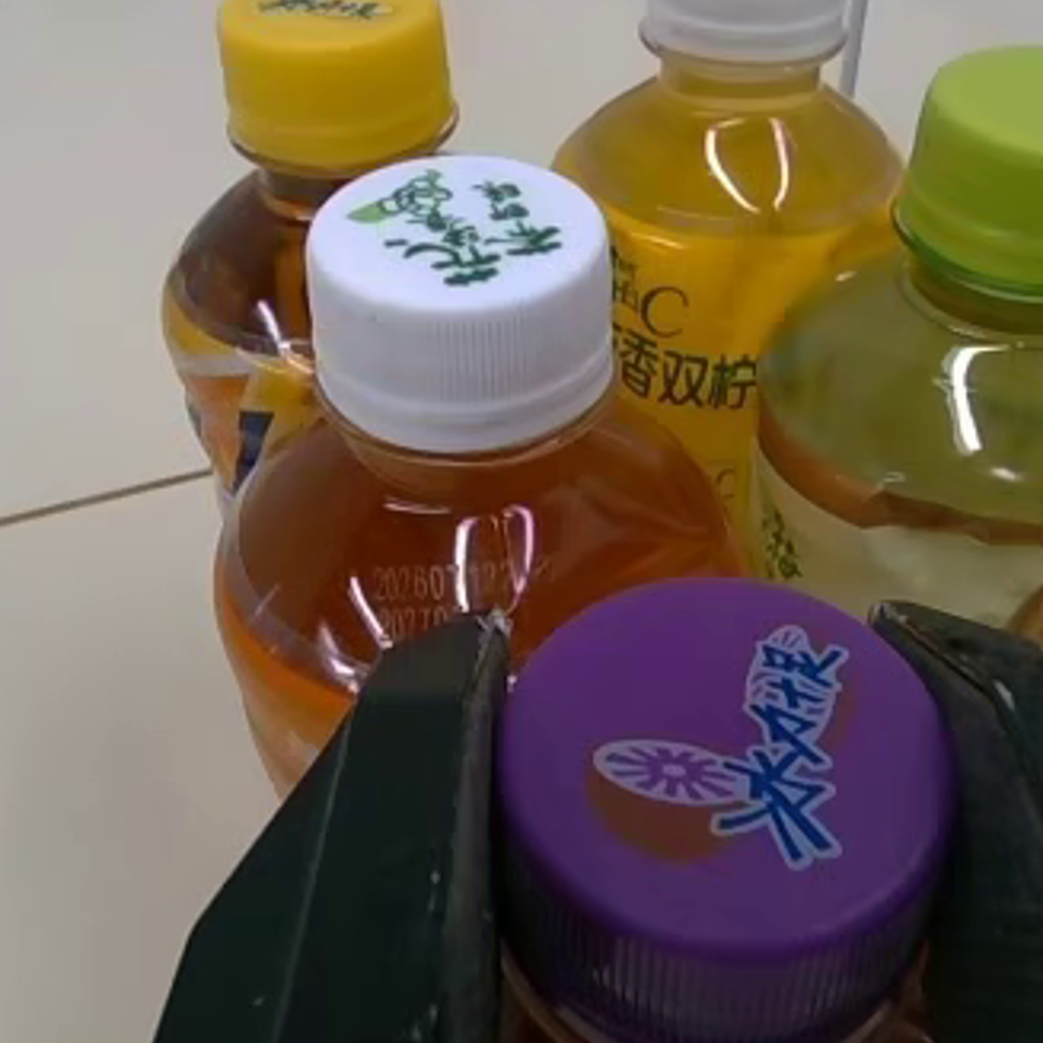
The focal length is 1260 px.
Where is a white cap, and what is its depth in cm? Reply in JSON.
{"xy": [457, 269], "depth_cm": 11.2}
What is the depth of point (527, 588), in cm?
12.7
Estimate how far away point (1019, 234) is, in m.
0.137
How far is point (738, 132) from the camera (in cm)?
18.7
